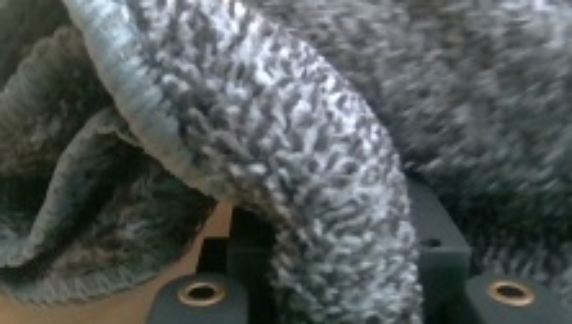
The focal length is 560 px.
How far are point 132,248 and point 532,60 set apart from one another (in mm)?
75

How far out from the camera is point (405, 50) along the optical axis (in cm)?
11.4

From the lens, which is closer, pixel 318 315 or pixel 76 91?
pixel 318 315

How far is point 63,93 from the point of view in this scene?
9.6 centimetres

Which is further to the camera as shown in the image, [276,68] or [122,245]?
[122,245]

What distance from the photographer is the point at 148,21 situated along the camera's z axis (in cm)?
7.9

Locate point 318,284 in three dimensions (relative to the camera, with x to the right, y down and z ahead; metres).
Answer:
(0.004, 0.017, 0.075)

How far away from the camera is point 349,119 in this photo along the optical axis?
3.17 inches

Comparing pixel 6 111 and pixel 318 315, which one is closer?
pixel 318 315

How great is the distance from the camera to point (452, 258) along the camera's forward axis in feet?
0.263

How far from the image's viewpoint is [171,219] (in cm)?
10.2

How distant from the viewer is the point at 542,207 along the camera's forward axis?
88 mm

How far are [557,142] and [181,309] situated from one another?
0.065m

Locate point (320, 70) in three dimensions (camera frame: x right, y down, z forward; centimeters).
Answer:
(0.5, -1.3, 8.3)

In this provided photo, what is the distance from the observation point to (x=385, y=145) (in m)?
0.084

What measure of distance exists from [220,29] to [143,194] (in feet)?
0.120
